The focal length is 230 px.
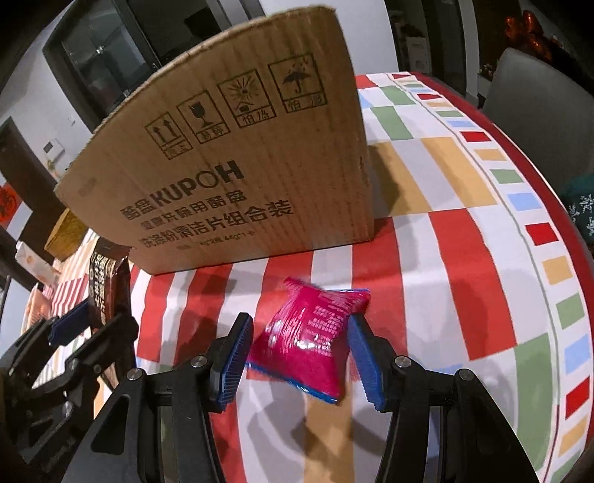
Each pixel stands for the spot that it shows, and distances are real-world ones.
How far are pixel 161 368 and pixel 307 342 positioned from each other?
0.143 meters

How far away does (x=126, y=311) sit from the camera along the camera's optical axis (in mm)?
102

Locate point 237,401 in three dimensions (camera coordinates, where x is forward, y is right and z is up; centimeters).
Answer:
(13.0, -4.3, -9.9)

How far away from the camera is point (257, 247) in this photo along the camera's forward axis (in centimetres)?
17.0

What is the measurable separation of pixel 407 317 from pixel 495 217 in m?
0.120

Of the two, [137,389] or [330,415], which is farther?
[330,415]

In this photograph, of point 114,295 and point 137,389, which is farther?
point 114,295

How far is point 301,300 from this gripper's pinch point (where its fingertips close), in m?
0.011

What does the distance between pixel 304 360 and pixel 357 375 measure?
0.035m

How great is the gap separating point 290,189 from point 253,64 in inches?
2.70

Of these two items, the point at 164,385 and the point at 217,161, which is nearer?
the point at 164,385

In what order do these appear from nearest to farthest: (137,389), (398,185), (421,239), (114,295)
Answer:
(137,389), (114,295), (421,239), (398,185)

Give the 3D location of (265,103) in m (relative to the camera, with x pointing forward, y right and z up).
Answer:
(0.076, -0.014, 0.061)

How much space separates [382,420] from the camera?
0.100m

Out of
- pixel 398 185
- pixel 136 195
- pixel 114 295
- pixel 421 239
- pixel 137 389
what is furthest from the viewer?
pixel 398 185

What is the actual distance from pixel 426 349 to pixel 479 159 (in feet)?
0.683

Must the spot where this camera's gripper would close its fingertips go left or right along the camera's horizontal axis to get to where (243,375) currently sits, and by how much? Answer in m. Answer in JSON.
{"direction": "left", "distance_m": 0.040}

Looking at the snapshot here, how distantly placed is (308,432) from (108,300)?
14.0 cm

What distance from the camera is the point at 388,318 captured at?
133 millimetres

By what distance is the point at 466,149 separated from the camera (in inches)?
7.31

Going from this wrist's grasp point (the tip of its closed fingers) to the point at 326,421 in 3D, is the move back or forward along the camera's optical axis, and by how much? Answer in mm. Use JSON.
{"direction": "back", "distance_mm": 20}

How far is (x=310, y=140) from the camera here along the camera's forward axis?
0.092 metres

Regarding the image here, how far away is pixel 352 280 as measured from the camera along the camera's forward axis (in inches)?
6.06

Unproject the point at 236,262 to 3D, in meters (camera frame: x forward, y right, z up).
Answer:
(0.192, -0.055, -0.005)

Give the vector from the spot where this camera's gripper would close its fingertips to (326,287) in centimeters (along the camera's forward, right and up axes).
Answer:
(2.8, 1.7, 1.5)

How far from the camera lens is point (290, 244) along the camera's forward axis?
166 mm

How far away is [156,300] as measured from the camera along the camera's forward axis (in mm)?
202
